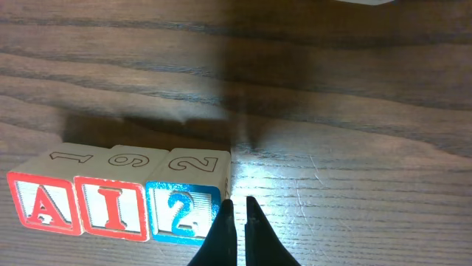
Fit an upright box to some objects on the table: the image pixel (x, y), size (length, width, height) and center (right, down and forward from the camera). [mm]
wooden alphabet block: [111, 196], [30, 29, 30], [-49, 25, 110] mm

